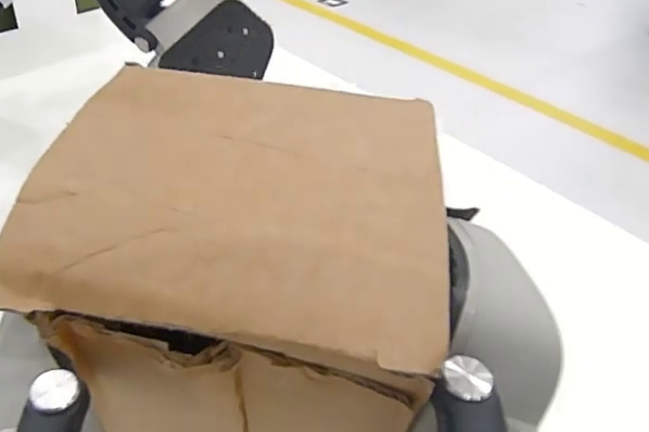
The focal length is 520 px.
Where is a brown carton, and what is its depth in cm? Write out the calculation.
Location: (236, 261)
Endpoints: (14, 206), (448, 323)
Size in pixels = √((448 − 14)² + (323 − 206)²) = 449 px
Real size ≈ 7.8 cm
Depth = focal length × real size / size in pixels = 520 × 7.8 / 449 = 9.0 cm
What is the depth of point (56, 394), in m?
0.083
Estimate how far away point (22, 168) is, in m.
0.372
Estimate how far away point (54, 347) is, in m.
0.095
